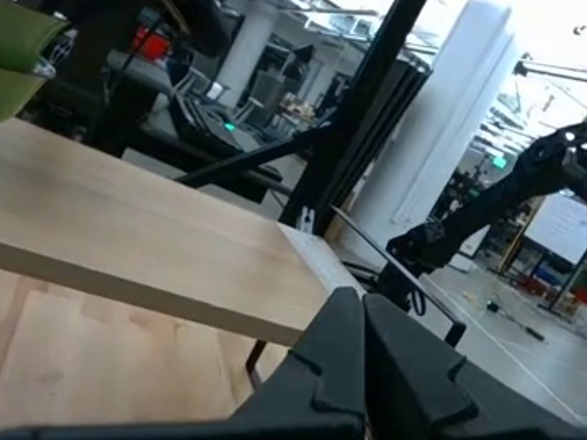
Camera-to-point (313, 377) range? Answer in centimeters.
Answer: 6.8
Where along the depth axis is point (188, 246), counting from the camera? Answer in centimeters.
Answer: 32.3
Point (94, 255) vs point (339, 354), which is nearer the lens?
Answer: point (339, 354)
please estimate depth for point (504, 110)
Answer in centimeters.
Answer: 409.1
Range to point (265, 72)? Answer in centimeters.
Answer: 337.4
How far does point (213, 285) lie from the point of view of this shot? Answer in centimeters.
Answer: 29.2
